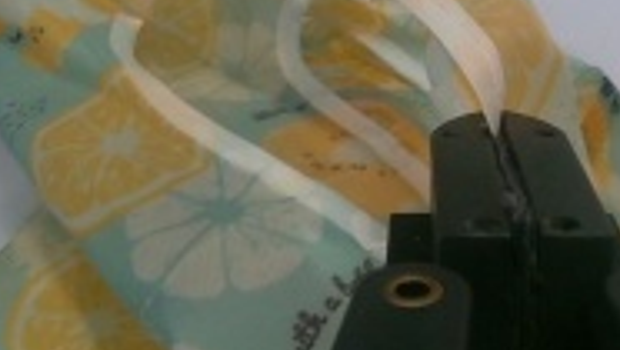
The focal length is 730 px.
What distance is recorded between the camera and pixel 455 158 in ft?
0.330

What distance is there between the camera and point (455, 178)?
92mm

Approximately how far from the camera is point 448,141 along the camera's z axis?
0.366 ft

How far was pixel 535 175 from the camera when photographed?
0.297ft

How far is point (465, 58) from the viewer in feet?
0.460

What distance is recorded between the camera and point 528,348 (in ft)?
0.259

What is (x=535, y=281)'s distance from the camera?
7.7 centimetres

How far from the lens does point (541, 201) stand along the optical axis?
0.272 ft

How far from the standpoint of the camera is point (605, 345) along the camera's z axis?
6.8 cm
